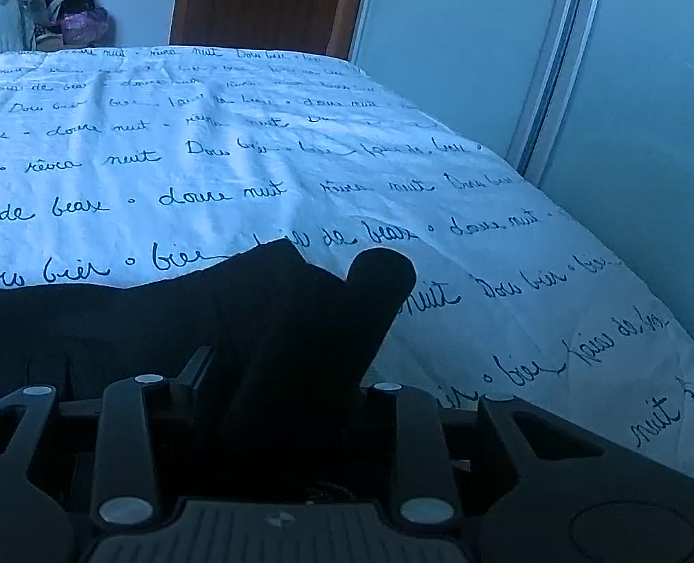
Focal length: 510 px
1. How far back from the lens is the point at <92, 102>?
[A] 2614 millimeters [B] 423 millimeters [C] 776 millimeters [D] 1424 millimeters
B
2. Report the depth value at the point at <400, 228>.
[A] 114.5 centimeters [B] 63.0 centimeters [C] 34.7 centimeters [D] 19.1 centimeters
C
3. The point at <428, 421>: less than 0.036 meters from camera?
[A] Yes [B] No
B
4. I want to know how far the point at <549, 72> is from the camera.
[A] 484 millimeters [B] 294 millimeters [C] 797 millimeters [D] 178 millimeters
C
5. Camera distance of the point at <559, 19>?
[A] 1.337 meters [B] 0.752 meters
B
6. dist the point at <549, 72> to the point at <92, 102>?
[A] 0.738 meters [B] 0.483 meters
A
